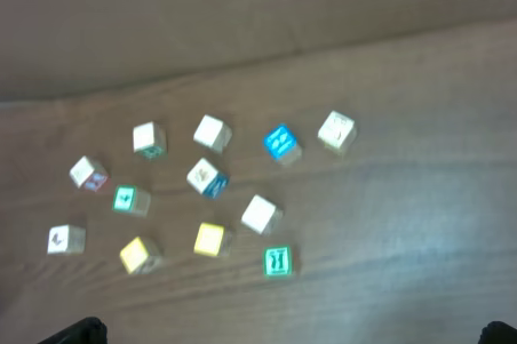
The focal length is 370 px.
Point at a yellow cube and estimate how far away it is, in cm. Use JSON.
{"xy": [141, 253], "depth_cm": 42.9}
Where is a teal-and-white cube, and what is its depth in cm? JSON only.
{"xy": [278, 255], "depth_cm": 38.4}
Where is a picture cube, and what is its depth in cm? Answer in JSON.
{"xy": [212, 136], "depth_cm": 44.2}
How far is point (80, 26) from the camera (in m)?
0.43
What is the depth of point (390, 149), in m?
0.41
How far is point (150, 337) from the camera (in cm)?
43.6
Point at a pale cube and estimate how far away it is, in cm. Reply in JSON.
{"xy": [68, 236], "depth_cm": 46.4}
